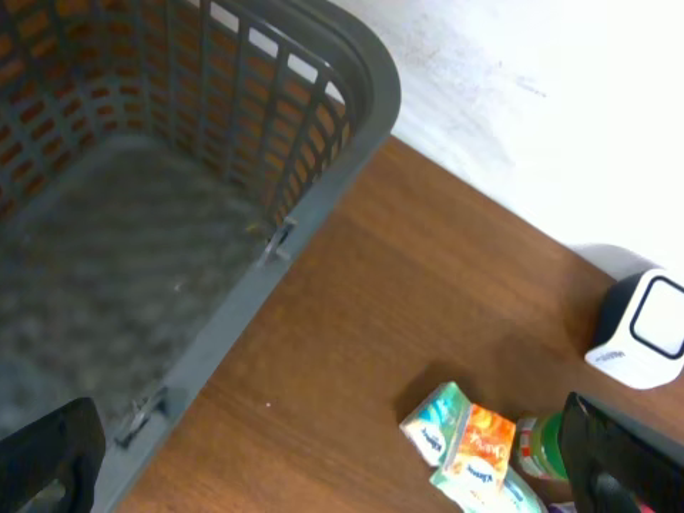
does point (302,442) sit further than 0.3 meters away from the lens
Yes

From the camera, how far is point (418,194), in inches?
24.4 inches

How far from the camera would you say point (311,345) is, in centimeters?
50.5 centimeters

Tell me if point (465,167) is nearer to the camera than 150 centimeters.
Yes

